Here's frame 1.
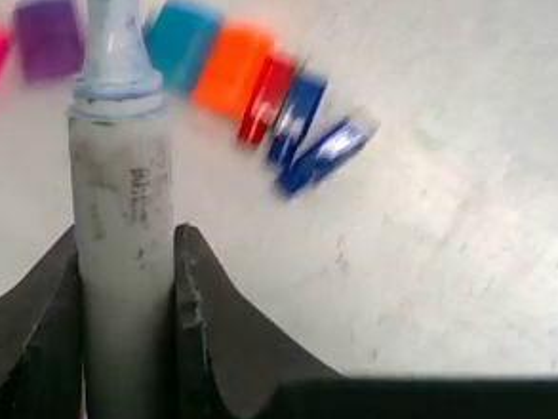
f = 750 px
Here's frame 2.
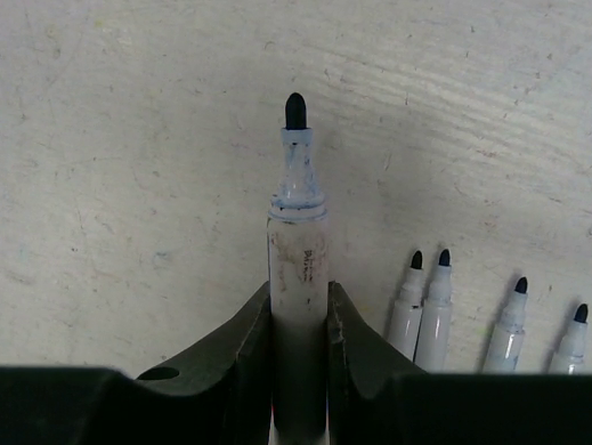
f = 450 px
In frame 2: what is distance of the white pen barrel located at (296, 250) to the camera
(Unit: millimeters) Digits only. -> 111
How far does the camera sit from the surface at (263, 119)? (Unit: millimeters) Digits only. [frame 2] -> 144
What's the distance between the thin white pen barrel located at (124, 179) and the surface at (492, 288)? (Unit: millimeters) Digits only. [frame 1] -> 195
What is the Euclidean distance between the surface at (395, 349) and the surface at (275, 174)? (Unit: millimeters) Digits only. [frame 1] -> 74
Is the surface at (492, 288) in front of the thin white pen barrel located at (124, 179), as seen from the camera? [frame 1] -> no
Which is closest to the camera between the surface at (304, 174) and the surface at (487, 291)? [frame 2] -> surface at (304, 174)
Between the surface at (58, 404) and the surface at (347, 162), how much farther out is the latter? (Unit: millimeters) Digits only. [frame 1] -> 188
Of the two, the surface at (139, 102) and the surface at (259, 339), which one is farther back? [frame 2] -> surface at (139, 102)
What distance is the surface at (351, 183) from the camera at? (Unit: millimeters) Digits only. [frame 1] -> 274
